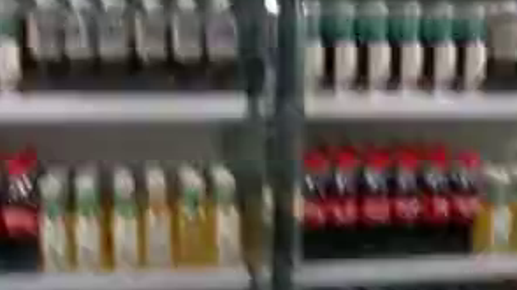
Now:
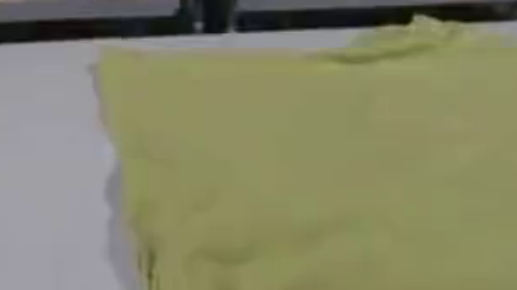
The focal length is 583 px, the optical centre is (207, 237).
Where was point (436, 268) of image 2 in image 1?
out of view
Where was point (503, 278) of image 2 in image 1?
out of view
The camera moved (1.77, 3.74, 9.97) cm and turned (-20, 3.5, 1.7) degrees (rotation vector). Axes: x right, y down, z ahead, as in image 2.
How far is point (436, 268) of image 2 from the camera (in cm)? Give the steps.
Same point in image 1: out of view, so can't triangulate
Estimated depth ~ 25.7 cm
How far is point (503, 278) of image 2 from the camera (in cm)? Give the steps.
Same point in image 1: out of view, so can't triangulate
Estimated depth ~ 25.3 cm
